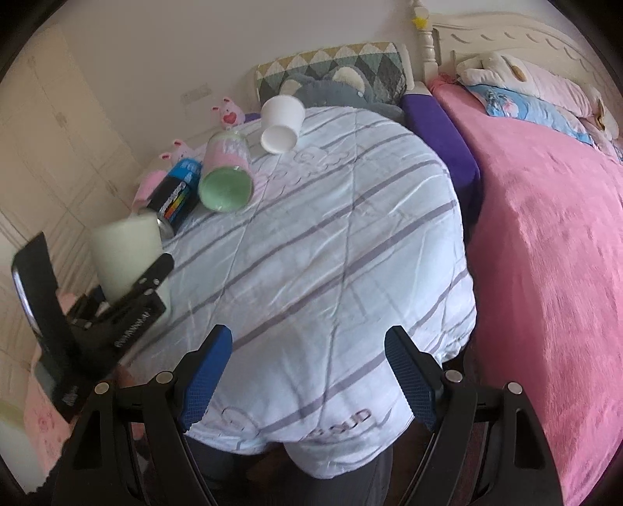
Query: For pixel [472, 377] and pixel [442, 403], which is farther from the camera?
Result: Pixel [472, 377]
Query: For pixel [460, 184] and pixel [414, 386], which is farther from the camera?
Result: Pixel [460, 184]
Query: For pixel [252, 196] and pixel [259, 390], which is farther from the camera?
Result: Pixel [252, 196]
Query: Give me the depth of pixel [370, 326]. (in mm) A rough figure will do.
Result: About 159 mm
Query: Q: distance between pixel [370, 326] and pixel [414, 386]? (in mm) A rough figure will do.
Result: About 81 mm
